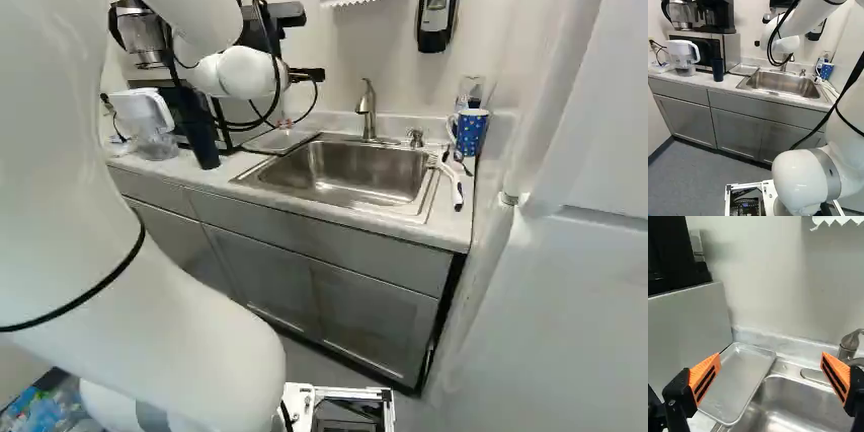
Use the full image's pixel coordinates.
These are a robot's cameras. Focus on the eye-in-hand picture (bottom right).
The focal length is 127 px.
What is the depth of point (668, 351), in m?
0.349
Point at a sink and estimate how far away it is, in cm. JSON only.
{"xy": [802, 410], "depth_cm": 48.2}
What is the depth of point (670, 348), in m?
0.353
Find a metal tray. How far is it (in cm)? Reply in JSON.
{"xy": [740, 380], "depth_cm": 46.2}
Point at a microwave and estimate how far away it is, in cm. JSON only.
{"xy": [679, 334], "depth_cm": 37.0}
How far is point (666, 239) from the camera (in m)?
0.306
